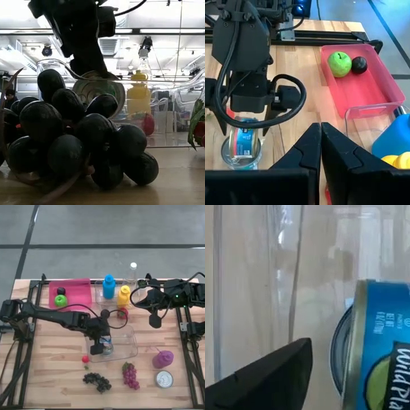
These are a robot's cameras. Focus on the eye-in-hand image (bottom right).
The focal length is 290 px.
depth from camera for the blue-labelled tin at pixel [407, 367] 9.2cm
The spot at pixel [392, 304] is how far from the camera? 10.4cm
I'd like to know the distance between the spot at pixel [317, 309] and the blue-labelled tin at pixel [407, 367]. 12.4cm
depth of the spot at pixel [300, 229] 22.2cm
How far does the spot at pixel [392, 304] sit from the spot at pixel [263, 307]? 12.5cm
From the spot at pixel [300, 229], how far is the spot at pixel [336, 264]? 3.8cm
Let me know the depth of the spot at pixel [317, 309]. 21.1cm
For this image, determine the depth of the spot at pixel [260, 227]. 22.4cm
